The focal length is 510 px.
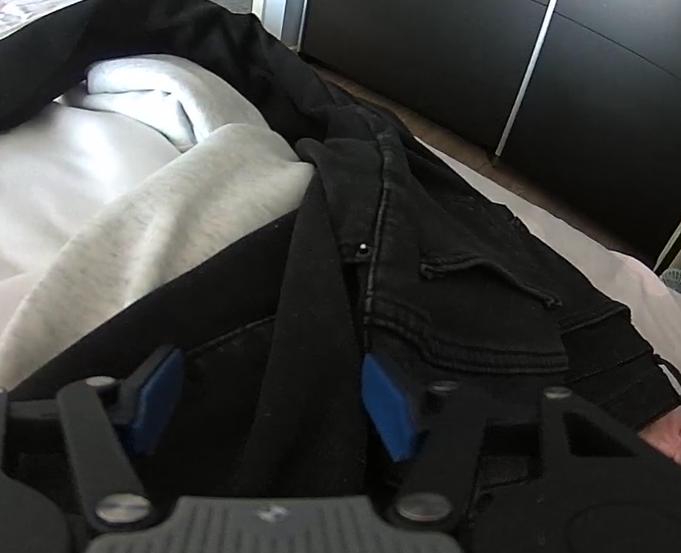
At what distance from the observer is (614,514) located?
0.056m

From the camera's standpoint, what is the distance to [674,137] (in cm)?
115.9

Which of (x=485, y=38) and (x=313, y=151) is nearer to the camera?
(x=313, y=151)

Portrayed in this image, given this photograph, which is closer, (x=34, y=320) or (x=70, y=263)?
(x=34, y=320)

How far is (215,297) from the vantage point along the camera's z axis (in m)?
0.190

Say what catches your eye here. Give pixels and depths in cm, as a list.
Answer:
- black jeans (455, 243): 26.2 cm

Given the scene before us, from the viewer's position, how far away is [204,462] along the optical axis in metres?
0.152

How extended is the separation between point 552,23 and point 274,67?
3.869ft

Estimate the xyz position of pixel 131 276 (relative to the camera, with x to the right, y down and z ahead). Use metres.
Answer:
(-0.079, 0.001, 0.186)

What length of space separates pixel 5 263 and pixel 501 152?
153.7 centimetres

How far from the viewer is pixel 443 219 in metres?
0.281

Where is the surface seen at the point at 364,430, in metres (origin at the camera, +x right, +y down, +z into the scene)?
(0.009, 0.052, 0.170)

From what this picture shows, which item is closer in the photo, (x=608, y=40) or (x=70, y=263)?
(x=70, y=263)

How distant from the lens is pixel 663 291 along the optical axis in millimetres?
502

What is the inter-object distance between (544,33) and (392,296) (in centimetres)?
137.2

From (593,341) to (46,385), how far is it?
39.3 cm

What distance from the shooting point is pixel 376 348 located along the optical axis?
194 millimetres

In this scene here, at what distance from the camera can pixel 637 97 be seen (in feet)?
3.861
